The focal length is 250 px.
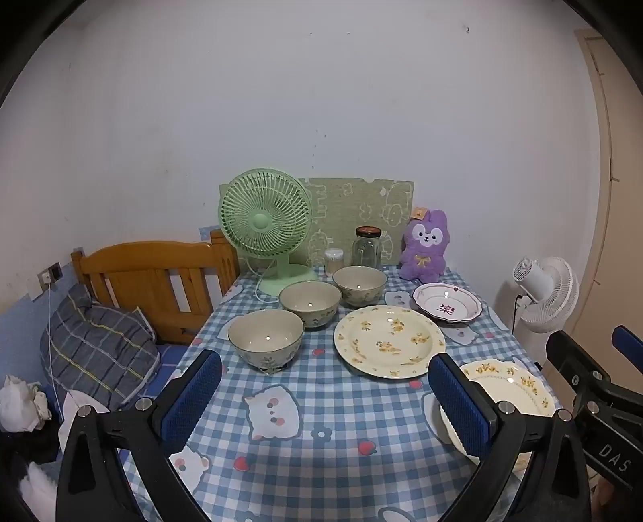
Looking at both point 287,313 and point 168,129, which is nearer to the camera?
point 287,313

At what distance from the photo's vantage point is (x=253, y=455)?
0.257 m

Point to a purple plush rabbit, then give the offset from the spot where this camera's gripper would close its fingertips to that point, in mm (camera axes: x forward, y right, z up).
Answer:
(426, 246), offset (522, 291, 132)

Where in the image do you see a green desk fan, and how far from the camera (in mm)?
(265, 224), 511 mm

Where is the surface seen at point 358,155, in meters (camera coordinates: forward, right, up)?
(0.646, 0.101, 0.365)

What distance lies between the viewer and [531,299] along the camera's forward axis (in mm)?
649

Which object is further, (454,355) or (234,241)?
(234,241)

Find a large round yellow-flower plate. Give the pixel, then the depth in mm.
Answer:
(389, 340), 465 mm

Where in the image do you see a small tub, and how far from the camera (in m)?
[333, 259], 0.706 m

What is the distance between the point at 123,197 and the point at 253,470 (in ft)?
3.190

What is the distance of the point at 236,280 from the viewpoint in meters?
0.728

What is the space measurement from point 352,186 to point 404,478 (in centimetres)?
70.2

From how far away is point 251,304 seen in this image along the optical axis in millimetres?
604

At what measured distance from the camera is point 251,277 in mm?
742

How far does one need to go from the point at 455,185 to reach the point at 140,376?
1261 millimetres

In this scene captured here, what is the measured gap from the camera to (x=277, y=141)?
0.627 metres

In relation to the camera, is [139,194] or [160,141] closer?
[160,141]

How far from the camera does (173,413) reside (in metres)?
0.061

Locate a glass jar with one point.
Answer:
(366, 246)

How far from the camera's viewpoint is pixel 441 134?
599mm

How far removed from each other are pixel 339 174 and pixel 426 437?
0.670 meters

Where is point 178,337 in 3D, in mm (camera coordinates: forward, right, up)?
(925, -635, -247)
